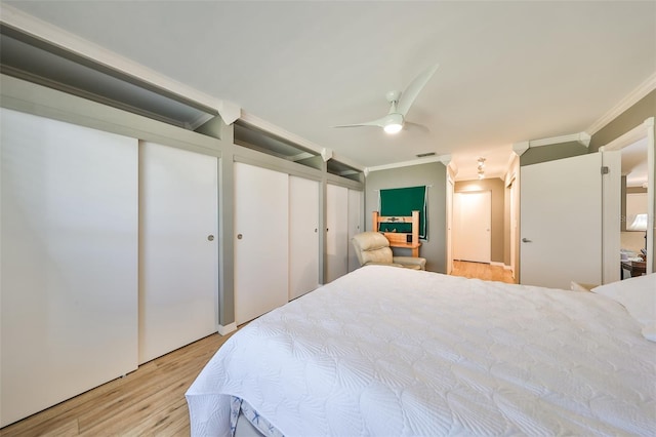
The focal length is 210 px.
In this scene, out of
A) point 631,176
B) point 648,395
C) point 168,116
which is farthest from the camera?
point 631,176

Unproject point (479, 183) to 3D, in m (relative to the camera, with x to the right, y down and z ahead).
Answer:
(3.88, -0.91, 5.34)

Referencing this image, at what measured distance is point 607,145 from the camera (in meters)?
2.27

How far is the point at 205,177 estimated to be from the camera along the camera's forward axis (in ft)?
6.65

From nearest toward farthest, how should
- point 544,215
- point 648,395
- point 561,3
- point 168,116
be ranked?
point 648,395 < point 561,3 < point 168,116 < point 544,215

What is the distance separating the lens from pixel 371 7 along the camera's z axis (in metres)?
1.12

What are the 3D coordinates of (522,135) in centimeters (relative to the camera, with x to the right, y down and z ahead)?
(256, -109, 274)

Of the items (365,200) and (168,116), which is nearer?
(168,116)

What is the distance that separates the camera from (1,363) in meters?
1.17

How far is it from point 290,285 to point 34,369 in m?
2.08

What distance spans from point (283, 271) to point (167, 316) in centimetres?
125

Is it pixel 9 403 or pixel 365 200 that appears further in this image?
pixel 365 200

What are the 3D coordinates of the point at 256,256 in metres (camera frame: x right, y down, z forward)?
(-0.84, 0.45, 2.46)

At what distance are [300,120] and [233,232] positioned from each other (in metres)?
1.46

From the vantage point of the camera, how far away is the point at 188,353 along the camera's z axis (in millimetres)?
1835

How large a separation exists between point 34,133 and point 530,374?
2762mm

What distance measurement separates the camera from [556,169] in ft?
8.45

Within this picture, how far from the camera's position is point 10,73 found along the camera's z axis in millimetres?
1531

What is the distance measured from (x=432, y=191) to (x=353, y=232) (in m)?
1.66

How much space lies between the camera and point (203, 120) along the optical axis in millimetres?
2236

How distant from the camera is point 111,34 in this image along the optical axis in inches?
51.3

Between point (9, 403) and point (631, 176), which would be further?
point (631, 176)

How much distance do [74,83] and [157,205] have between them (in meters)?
1.19
